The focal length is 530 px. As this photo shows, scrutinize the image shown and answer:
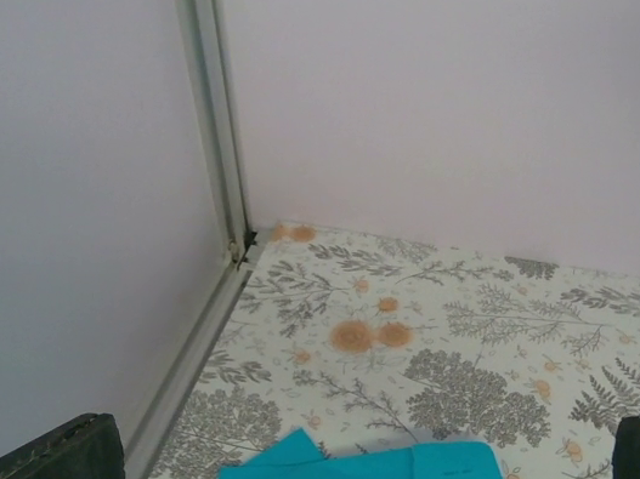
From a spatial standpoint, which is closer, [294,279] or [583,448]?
[583,448]

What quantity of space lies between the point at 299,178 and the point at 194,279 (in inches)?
6.17

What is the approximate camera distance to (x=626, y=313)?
0.511 meters

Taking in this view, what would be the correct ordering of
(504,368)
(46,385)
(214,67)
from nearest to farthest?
(46,385) → (504,368) → (214,67)

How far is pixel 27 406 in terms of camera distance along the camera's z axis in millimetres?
351

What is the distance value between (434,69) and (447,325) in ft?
0.791

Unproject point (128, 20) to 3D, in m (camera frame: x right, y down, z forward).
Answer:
(-0.137, -0.158, 0.392)

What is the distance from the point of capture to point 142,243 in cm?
45.9

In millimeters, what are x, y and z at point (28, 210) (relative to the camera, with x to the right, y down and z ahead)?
(-175, -17, 329)

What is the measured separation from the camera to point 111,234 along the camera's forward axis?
0.414 meters

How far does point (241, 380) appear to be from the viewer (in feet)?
1.532

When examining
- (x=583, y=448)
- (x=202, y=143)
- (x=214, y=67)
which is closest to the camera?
(x=583, y=448)

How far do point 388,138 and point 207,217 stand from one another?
0.210 meters

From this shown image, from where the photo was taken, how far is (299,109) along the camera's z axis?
1.748 feet

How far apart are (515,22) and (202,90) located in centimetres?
28.8

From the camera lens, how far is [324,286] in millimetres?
550

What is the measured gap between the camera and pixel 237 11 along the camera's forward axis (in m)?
0.485

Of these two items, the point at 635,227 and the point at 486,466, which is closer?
the point at 486,466

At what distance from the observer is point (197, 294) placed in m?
0.580

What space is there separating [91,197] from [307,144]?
9.38 inches

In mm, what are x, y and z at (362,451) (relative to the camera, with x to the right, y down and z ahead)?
(34, 169, 413)

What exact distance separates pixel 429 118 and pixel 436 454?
0.987 ft
